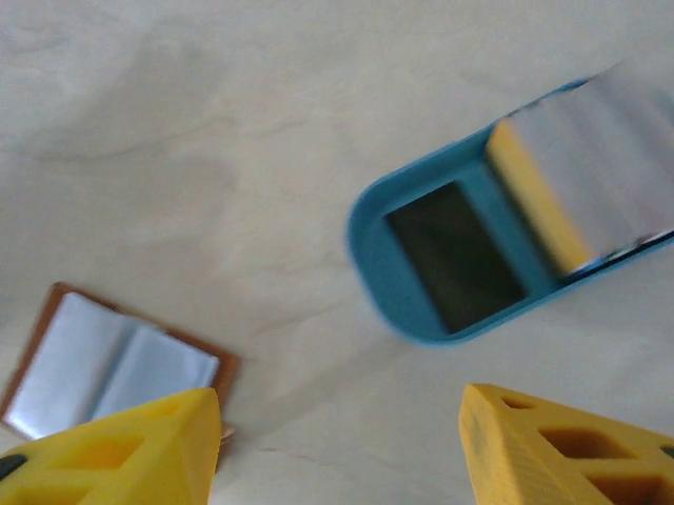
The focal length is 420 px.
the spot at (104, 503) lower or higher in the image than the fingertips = Lower
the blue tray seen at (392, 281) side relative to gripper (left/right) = Right
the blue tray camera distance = 26.3 cm
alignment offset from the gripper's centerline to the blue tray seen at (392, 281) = Right 3.6 cm, down 6.0 cm
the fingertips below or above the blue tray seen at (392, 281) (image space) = Below
